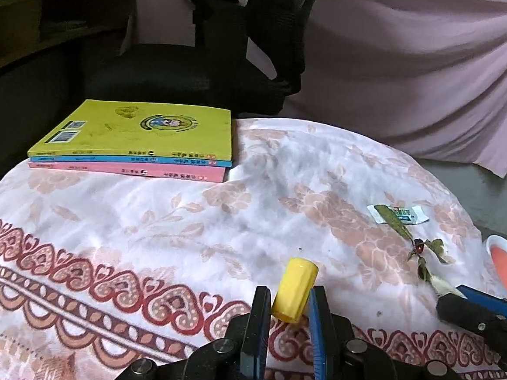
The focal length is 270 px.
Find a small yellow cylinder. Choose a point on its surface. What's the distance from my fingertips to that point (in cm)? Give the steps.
Where the fingertips would meet: at (286, 296), depth: about 13.1 cm
Small yellow cylinder: at (296, 285), depth: about 12.2 cm
Ahead = object depth - fingertip depth = 12.2 - 13.1 = -0.9 cm
Right of the fingertips: about 0.5 cm
Down from the fingertips: about -0.8 cm
Straight-line distance = sqrt(ahead^2 + right^2 + down^2) = sqrt((-0.9)^2 + 0.5^2 + (-0.8)^2) = 1.3 cm
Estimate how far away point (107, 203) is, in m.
0.164
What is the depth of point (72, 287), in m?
0.110
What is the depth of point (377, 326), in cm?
14.9
